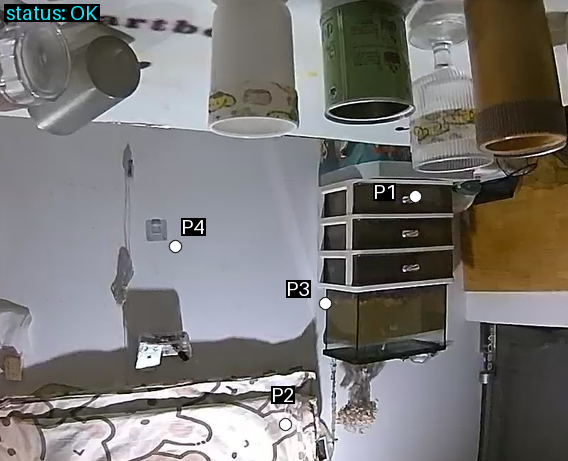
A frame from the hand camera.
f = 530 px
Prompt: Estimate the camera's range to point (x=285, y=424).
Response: 4.7 feet

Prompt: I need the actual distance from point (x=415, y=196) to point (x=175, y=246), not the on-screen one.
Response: 2.1 feet

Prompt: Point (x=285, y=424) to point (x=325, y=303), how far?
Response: 1.2 feet

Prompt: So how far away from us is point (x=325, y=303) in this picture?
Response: 5.0 feet

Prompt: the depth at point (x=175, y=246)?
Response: 4.5 feet

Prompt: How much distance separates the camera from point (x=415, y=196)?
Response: 4.6 feet

